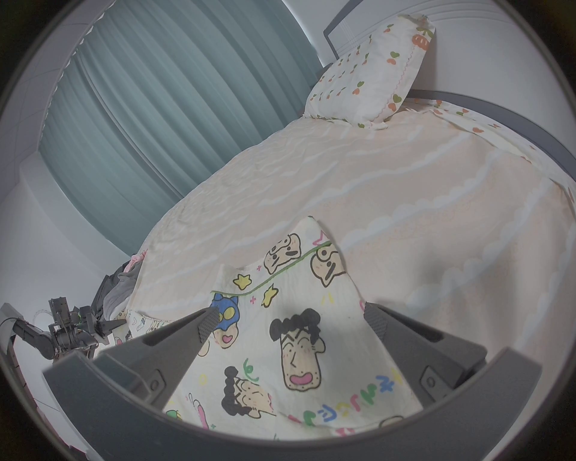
The range from the camera to pixel <276, 150> is 52 cm.
As the crow flies, pixel <276, 150> to pixel <239, 255> is 45 cm.
The distance from the camera to pixel <291, 145> is 47 cm.
In camera coordinates, pixel <274, 238> has a depth of 20 cm.
